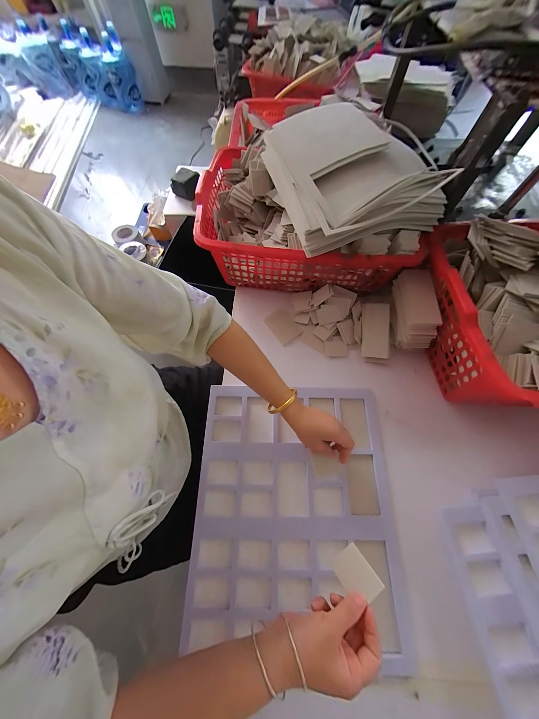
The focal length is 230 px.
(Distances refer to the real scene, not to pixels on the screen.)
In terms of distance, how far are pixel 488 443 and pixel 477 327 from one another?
232mm

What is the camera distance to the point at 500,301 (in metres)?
0.41

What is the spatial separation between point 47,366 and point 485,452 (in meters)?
0.64

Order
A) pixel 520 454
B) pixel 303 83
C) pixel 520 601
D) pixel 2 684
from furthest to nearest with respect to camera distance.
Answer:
pixel 303 83 > pixel 520 454 > pixel 520 601 > pixel 2 684

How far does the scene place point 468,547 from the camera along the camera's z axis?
36.5cm

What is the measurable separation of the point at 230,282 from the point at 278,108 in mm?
633

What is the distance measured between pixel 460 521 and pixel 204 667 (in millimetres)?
413

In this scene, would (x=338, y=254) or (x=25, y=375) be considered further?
(x=338, y=254)

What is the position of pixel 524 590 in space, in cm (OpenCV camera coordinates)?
(37.3, 33.7, 33.7)

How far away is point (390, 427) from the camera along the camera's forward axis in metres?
0.47

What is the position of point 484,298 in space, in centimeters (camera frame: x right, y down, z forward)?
(40.0, -11.2, 42.8)

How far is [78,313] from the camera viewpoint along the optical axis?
20.1cm

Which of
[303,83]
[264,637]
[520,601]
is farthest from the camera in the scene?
[303,83]

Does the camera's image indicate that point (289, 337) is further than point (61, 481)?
Yes

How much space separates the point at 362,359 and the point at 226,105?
2100 millimetres

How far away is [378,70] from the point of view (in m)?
0.70

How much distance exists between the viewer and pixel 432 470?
0.42 meters

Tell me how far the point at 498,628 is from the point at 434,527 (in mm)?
130

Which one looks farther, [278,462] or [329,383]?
[329,383]

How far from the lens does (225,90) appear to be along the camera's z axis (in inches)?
62.54

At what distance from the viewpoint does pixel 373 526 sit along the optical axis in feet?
1.33

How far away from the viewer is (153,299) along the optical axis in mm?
277

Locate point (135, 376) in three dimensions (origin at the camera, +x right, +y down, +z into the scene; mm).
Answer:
(-144, 19, 248)
